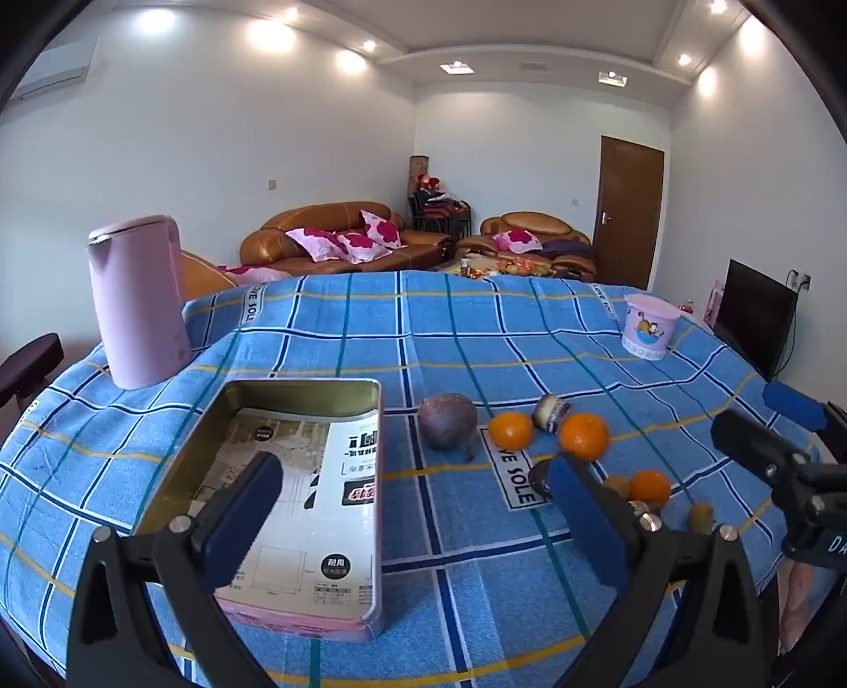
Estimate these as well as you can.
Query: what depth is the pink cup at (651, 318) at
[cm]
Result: about 39.5 centimeters
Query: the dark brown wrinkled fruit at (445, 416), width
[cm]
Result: about 4.6 centimeters
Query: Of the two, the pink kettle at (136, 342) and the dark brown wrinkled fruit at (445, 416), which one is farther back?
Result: the pink kettle
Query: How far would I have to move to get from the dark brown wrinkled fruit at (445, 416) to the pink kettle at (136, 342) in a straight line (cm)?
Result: about 38.3 centimeters
